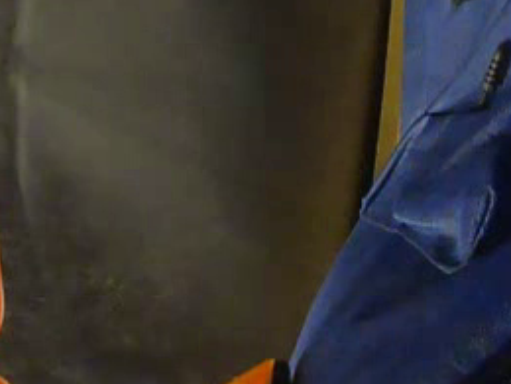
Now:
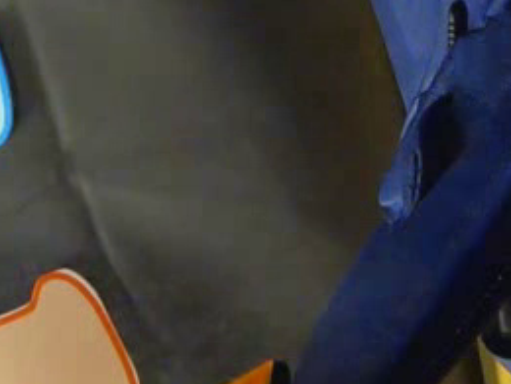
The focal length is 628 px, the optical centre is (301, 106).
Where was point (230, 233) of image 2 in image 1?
[150, 182]
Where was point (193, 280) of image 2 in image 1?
[94, 220]
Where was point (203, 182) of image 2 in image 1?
[143, 122]
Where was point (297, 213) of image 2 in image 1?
[223, 181]
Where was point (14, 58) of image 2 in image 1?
out of view
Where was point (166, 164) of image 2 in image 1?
[113, 92]
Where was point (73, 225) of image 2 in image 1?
out of view
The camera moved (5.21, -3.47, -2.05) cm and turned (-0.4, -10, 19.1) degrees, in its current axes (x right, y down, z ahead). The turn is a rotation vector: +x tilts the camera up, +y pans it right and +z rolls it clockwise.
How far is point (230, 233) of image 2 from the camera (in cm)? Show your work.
In image 1: (150, 182)
Lens distortion: too large to triangulate
Depth by eye ≈ 51.4 cm
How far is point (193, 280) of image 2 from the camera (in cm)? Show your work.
In image 1: (94, 220)
Lens distortion: too large to triangulate
Depth by eye ≈ 50.9 cm
